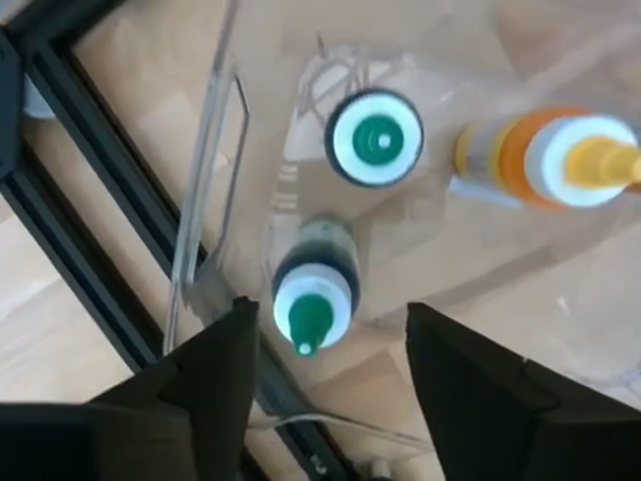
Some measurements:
[request] If the wrist camera were aimed at the orange bottle at (554,161), which way should it pan to aim at the green-capped bottle at (313,297), right or left?
[reply] left
[request] If the gripper sweeps from the far left of the camera view to the far right, does it pass the orange bottle at (554,161) before or after passing its current position?
[reply] after
[request] To drag a selection box from the center of the orange bottle at (554,161) to the center of the green-capped bottle at (313,297) in top-origin pixel coordinates, would the y displacement be positive or negative?
[reply] positive
